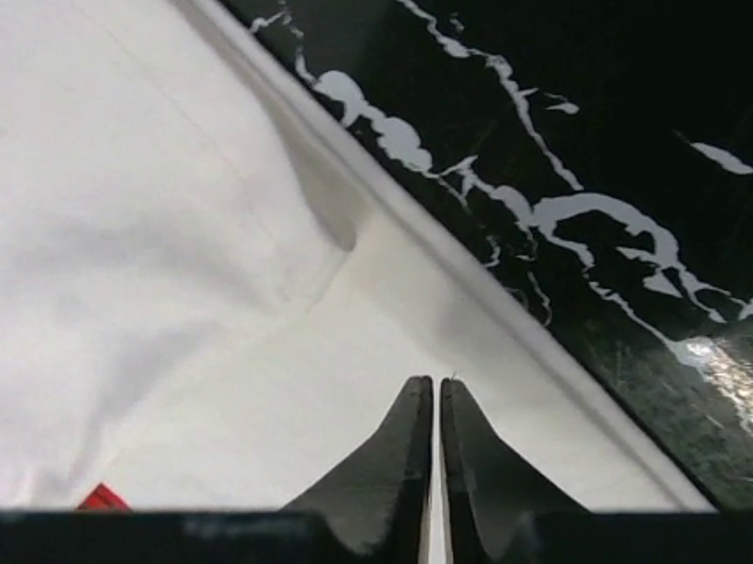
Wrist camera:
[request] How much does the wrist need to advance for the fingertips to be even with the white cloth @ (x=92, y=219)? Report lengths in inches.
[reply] about 2.5 inches
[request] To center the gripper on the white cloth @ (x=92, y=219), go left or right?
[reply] left
